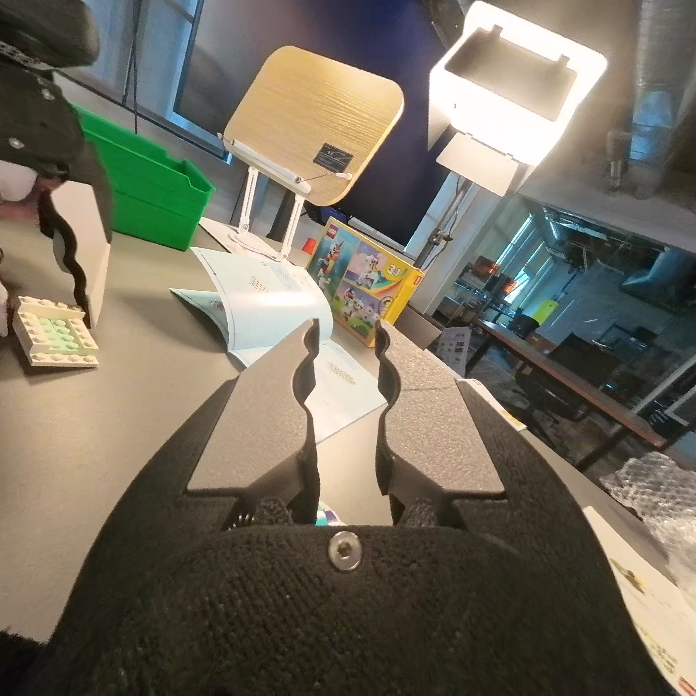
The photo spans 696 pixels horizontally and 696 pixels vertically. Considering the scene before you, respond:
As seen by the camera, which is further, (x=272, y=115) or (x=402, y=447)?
(x=272, y=115)

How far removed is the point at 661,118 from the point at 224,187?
3795 millimetres

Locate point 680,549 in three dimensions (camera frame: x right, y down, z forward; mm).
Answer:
(401, 243, 352)

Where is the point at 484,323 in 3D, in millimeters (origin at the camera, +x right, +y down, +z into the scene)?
(1036, -189, 2222)

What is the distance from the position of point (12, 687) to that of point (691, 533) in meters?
0.59

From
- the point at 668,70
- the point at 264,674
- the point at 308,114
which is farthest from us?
the point at 668,70

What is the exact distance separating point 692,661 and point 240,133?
92.3cm

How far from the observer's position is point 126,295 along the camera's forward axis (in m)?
0.28

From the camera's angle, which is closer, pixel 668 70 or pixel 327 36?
pixel 327 36

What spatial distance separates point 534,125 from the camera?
0.44m

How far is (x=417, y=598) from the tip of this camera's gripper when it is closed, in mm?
121

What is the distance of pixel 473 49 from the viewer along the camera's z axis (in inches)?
16.37

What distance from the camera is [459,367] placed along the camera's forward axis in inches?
91.93

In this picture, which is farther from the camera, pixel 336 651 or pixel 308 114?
pixel 308 114

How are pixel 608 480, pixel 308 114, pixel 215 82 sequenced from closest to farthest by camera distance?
pixel 608 480 → pixel 308 114 → pixel 215 82

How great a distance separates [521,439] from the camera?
7.5cm

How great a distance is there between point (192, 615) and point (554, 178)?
5.84 m

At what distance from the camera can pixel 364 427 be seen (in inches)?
11.30

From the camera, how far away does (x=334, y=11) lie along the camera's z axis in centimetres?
121.5

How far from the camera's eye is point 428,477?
0.07 meters

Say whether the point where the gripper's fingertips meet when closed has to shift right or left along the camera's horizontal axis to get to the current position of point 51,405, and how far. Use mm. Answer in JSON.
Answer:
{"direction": "left", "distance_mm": 165}

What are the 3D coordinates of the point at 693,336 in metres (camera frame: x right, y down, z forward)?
(5.129, -0.164, 4.333)

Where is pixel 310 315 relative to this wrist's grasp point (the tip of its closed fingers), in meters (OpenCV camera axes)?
(-0.048, -0.028, 0.225)

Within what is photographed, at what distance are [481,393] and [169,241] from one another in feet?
1.88

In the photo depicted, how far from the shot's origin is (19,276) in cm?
23.3

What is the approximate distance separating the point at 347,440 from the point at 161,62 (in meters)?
3.00

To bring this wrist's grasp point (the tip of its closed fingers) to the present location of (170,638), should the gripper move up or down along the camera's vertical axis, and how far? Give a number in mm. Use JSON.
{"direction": "down", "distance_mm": 54}
